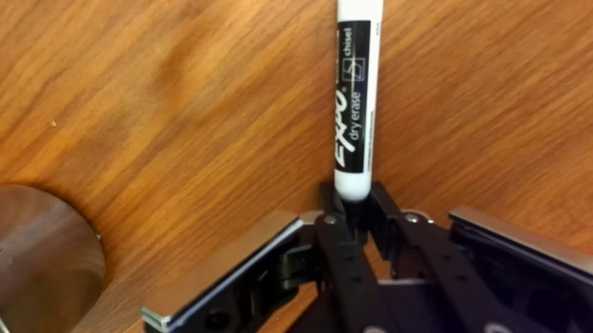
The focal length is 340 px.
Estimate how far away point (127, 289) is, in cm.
20.1
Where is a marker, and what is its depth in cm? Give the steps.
Position in the image: (349, 128)
Opposite edges: (335, 100), (375, 101)
Size in pixels = sqrt((375 - 335)^2 + (101 - 100)^2) = 40 px
Physical size: about 1.7 cm
Depth = focal length * physical size / size in pixels = 340 * 1.7 / 40 = 14.4 cm
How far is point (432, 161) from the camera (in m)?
0.17
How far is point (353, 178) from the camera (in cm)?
15.2
